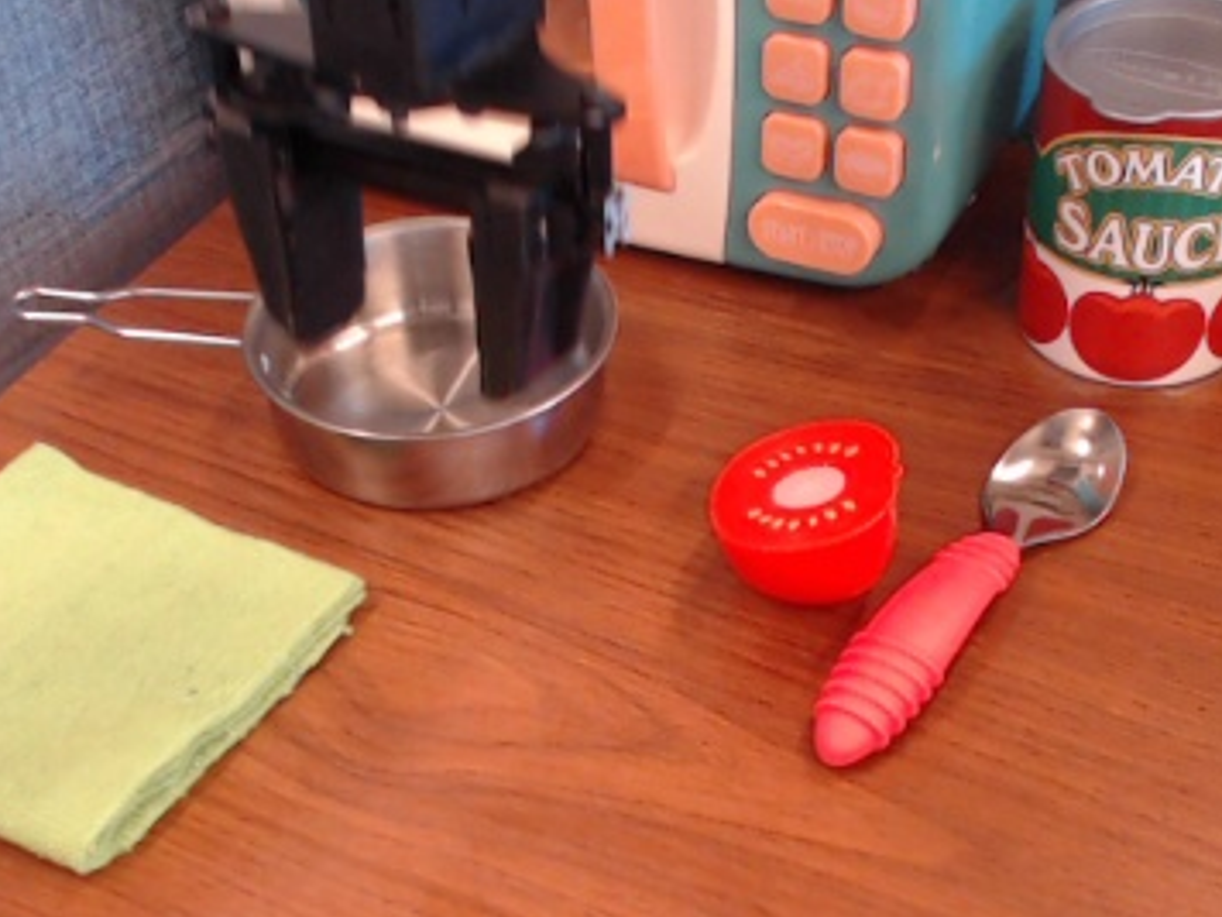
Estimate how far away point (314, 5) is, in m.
0.414
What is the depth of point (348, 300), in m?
0.480
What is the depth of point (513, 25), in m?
0.433
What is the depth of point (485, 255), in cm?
42.5
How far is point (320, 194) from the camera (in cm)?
45.9
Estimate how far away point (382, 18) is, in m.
0.408
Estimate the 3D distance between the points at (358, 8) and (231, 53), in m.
0.042
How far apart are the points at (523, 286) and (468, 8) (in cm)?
5.6
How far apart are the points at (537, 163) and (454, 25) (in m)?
0.032
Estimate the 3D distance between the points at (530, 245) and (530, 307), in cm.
1.4
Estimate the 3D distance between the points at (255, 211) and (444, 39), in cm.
6.3
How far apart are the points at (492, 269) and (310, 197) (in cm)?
5.7
